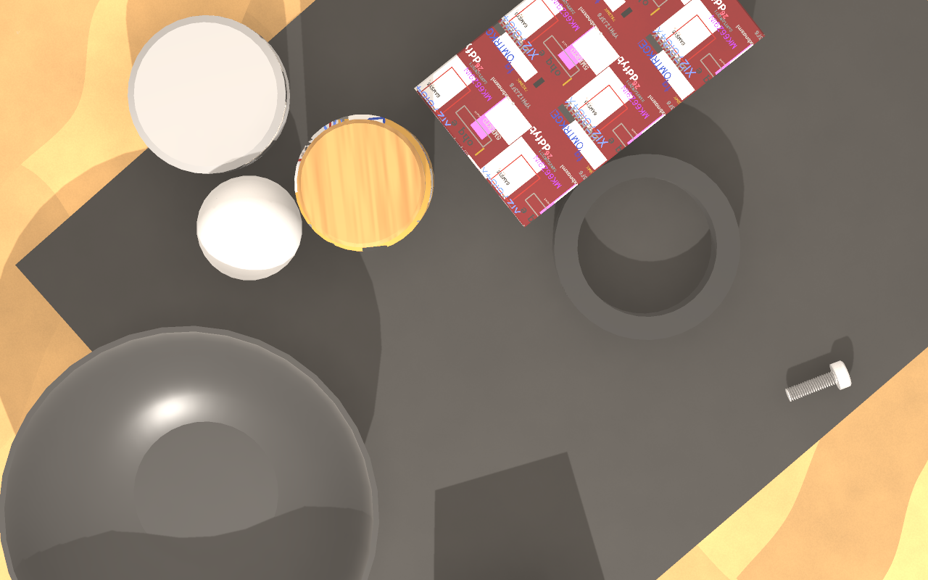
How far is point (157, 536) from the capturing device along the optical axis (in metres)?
1.108

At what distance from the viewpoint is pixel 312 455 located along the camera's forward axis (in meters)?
1.095

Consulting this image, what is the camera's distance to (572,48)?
40.71 inches

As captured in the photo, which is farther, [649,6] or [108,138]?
[108,138]

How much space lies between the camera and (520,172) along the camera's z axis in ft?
3.406

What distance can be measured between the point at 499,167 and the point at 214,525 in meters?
0.261

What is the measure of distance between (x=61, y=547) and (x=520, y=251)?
0.299 m

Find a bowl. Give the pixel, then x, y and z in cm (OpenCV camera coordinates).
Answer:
[188,468], at (-15.4, 10.0, 110.6)

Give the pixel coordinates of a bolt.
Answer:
(821,382)

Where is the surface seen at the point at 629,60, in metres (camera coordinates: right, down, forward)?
(0.086, -0.120, 1.034)

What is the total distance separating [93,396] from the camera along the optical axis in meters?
1.076

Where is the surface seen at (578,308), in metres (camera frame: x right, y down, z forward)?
(0.063, 0.010, 1.080)

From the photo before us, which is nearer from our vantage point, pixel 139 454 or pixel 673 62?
pixel 673 62

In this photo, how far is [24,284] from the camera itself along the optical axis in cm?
110.4

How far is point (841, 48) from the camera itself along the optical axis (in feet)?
3.593

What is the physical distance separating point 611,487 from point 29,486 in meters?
0.320

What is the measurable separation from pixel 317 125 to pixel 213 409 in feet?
0.551

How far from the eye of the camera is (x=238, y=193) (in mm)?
1051
